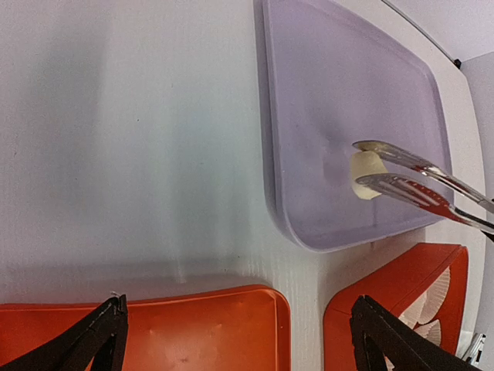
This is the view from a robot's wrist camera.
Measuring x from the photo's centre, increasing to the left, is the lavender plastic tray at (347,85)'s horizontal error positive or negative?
negative
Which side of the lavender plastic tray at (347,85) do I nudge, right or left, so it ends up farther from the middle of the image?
left
